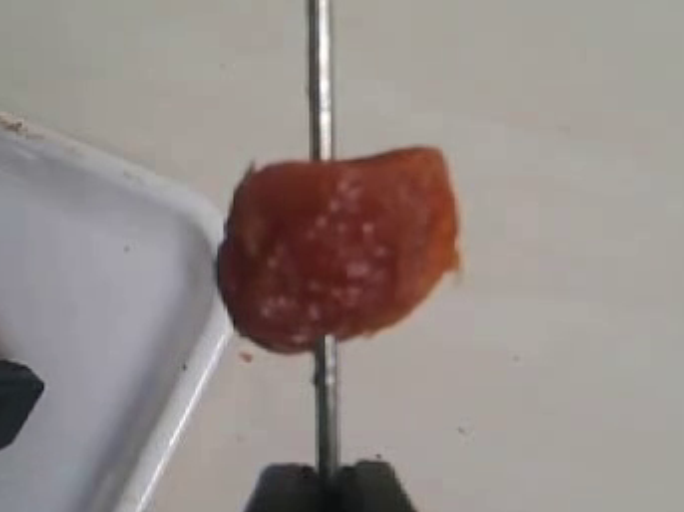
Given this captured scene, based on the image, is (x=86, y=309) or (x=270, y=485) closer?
(x=270, y=485)

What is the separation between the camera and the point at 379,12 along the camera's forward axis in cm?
27.5

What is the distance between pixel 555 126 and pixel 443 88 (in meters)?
0.031

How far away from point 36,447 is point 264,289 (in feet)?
0.567

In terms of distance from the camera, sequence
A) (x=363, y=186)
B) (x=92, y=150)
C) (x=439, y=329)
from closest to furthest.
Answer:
(x=363, y=186)
(x=439, y=329)
(x=92, y=150)

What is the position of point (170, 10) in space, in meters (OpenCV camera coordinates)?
(-0.051, -0.072, 0.290)

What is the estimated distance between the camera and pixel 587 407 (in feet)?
0.759

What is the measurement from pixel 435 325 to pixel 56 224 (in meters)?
0.111

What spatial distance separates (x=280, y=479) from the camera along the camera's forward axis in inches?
4.39

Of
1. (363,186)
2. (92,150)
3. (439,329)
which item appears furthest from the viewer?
(92,150)

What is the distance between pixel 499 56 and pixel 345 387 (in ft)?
0.317

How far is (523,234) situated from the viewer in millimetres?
247

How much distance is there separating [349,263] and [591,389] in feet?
0.477

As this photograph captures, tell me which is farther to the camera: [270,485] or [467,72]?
[467,72]

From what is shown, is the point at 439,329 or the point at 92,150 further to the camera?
the point at 92,150

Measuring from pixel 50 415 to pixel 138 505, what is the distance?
3.9 centimetres

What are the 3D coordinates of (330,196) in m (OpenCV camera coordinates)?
(-0.001, -0.006, 0.103)

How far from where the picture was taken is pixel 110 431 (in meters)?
0.252

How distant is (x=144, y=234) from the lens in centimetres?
26.7

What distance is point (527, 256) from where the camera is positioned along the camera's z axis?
9.65 inches

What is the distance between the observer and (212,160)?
0.891ft

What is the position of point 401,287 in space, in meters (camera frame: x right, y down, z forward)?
(0.006, 0.003, 0.106)

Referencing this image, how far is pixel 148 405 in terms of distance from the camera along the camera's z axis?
250mm
